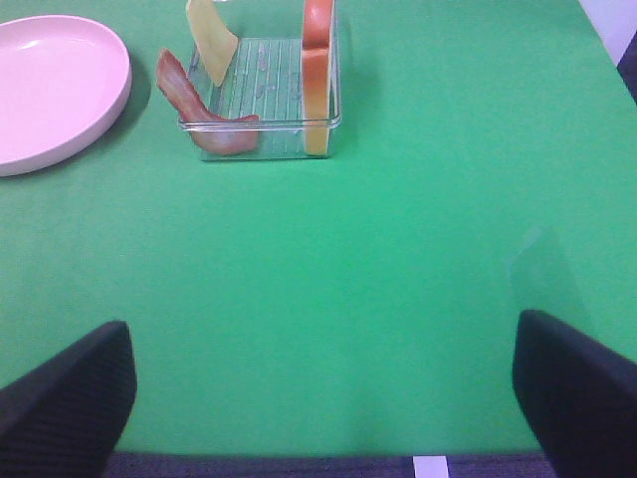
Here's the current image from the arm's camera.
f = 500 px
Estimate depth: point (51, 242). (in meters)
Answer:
0.398
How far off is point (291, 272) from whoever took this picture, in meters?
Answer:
0.375
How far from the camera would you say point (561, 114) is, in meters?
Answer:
0.456
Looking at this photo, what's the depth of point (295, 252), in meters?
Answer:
0.384
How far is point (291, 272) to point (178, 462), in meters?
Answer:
0.144
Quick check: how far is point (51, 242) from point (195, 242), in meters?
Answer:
0.115
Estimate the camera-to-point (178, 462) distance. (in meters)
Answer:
0.305
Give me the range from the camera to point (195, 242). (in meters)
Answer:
0.393
